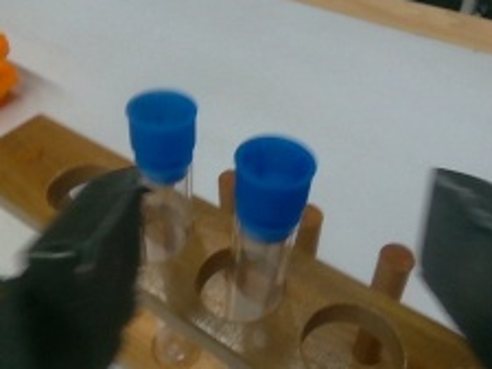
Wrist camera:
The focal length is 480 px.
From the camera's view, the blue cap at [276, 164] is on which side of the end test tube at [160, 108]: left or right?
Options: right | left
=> right
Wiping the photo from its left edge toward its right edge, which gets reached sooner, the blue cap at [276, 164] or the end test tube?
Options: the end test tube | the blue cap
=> the end test tube
